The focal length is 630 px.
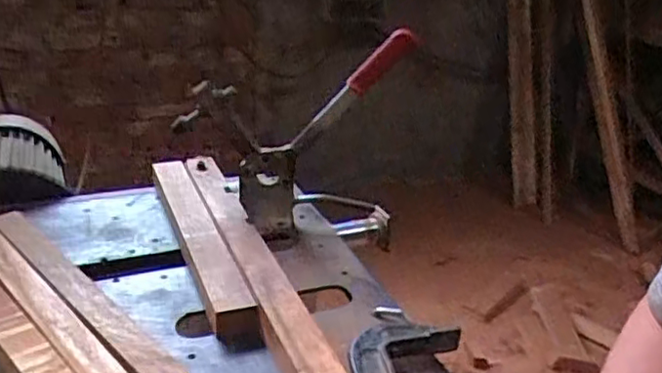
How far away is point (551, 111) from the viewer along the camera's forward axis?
2.233 m

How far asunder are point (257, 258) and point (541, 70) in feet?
5.837

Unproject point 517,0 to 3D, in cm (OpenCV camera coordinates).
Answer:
(63.2, -63.2, 213.3)

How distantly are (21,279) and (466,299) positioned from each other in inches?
58.73

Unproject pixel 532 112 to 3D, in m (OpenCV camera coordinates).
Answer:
(0.734, -0.268, 2.282)

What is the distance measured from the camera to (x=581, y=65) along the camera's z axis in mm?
2217

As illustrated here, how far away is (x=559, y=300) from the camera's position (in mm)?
1865

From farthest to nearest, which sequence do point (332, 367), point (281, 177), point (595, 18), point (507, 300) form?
point (595, 18) > point (507, 300) > point (281, 177) > point (332, 367)

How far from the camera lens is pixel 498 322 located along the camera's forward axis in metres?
1.805

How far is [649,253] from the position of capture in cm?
204.9

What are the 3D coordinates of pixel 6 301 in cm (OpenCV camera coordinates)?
(-29.9, 10.6, 57.8)

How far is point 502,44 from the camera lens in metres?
2.284

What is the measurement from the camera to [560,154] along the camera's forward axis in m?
2.278

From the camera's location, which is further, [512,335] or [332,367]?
[512,335]

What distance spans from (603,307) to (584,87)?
0.810 meters

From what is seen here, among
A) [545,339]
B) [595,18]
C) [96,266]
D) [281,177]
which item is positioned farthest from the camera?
[595,18]

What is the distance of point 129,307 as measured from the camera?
25.44 inches

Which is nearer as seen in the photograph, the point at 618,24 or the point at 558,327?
the point at 558,327

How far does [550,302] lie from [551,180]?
0.564 m

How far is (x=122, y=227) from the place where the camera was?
786mm

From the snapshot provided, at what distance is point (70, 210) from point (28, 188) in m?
0.090

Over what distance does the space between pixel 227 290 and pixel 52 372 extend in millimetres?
179

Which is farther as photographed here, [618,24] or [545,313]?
[618,24]
